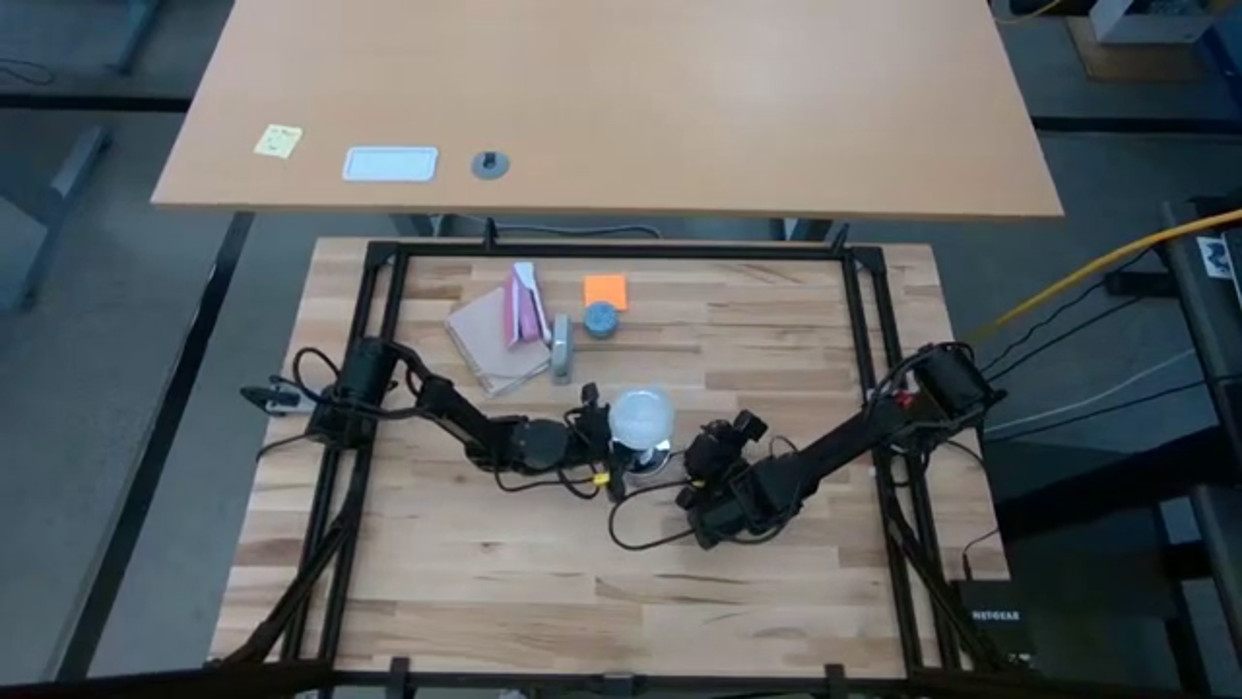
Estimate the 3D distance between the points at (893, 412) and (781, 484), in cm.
17.6
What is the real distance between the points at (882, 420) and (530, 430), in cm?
44.1
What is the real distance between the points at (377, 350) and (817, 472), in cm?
54.4
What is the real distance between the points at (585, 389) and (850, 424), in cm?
40.9
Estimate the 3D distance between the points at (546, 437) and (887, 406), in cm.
42.9
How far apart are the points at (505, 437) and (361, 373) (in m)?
0.257
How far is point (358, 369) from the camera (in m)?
0.704
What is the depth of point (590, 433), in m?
0.876
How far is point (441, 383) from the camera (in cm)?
75.6
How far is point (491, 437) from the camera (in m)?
0.875
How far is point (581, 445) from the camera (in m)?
0.900
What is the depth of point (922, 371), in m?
0.695
